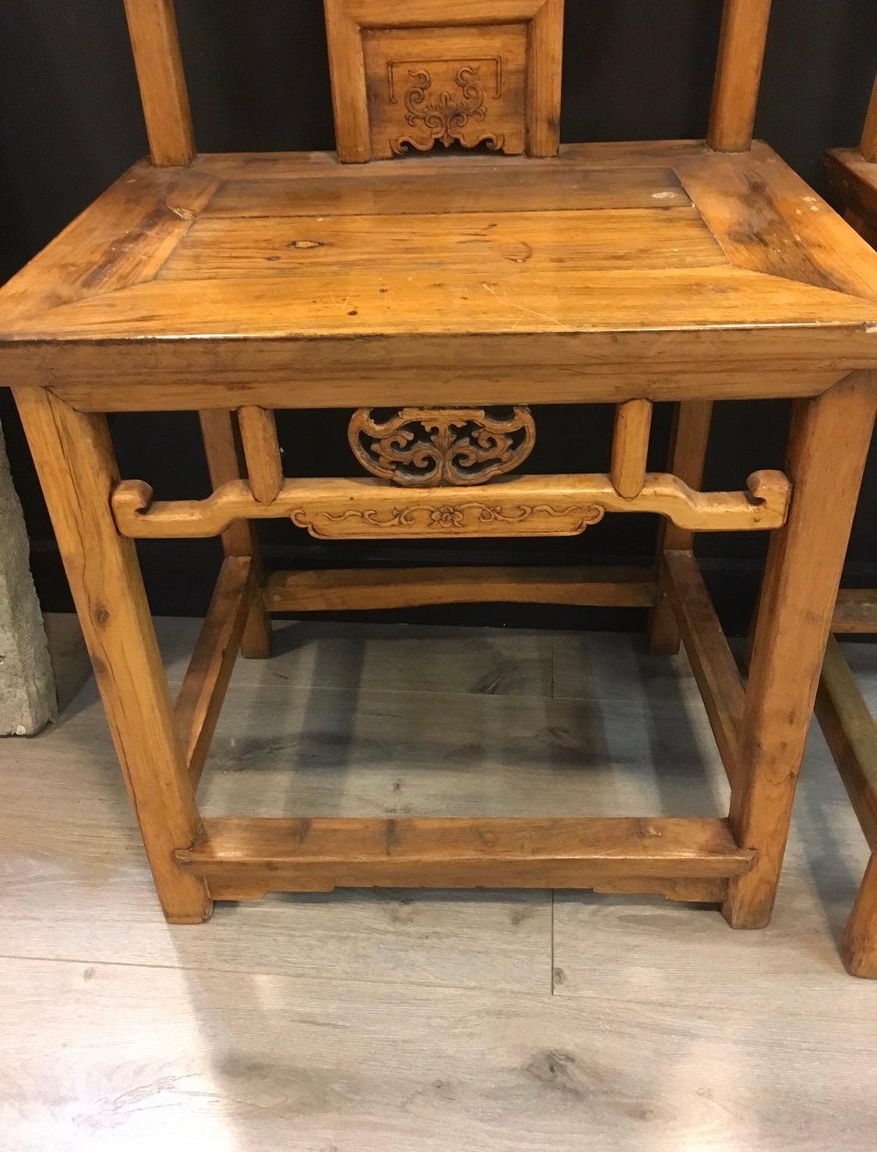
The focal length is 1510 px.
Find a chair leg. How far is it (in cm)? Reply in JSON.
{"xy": [793, 630], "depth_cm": 108.4}
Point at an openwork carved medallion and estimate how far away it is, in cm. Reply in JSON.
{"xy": [442, 444], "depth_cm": 102.0}
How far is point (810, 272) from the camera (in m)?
1.01
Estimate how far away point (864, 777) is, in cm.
121.0
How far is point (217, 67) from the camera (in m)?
1.36
